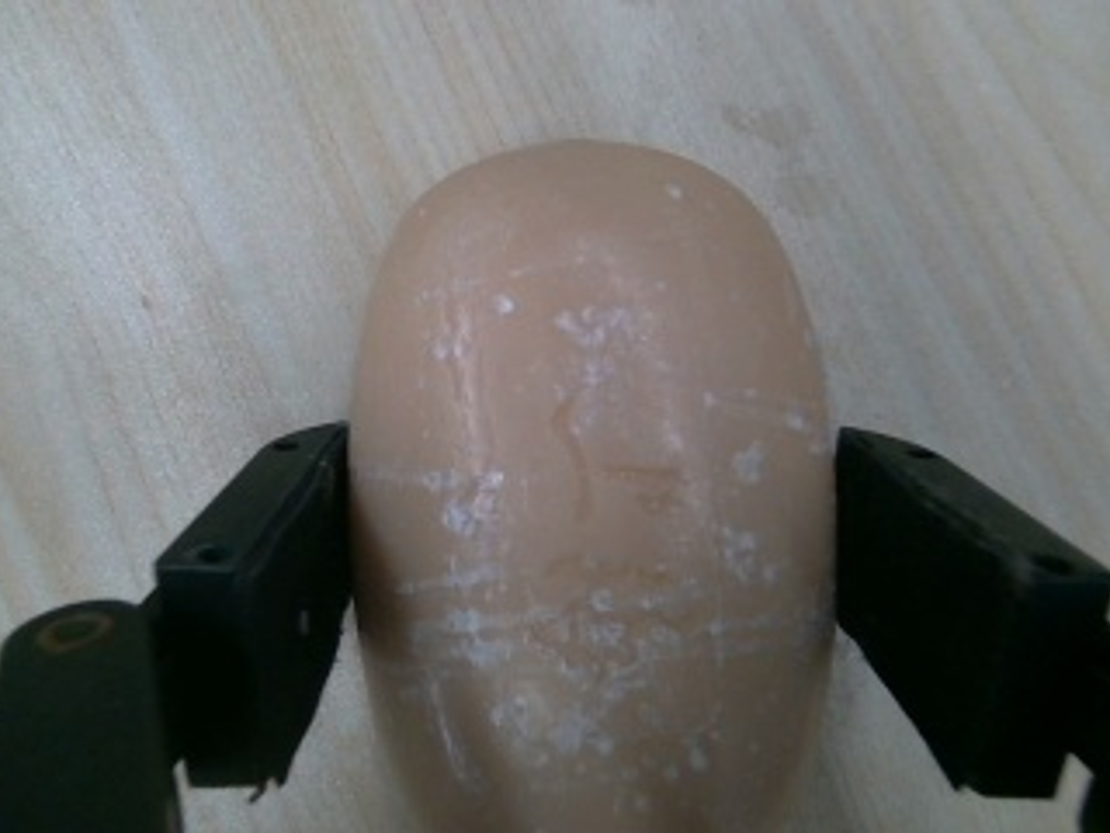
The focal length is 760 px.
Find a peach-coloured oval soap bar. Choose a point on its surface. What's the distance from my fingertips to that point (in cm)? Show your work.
Where the fingertips would meet: at (575, 460), depth ≈ 11.2 cm
Peach-coloured oval soap bar: at (594, 480), depth ≈ 7.1 cm
Ahead = object depth - fingertip depth = 7.1 - 11.2 = -4.1 cm
Right of the fingertips ≈ -0.1 cm
Down from the fingertips ≈ 0.0 cm
Distance = √(ahead² + right² + down²) = √((-4.1)² + (-0.1)² + 0.0²) = 4.1 cm
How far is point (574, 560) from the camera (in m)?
0.071
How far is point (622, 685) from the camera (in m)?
0.070
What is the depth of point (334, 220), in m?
0.107
